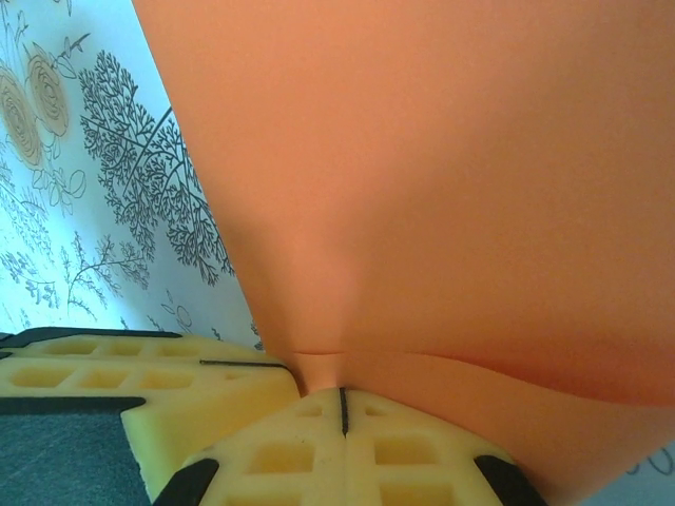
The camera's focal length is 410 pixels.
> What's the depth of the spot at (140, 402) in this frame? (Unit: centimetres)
About 7.4 cm.
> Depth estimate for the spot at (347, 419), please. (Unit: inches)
Approximately 2.9 in.
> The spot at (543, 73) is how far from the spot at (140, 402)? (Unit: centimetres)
That's roughly 8.1 cm.
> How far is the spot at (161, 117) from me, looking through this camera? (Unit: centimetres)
10.2 cm.
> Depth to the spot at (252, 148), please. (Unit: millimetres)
Around 83 mm.
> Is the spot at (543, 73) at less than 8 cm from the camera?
Yes.
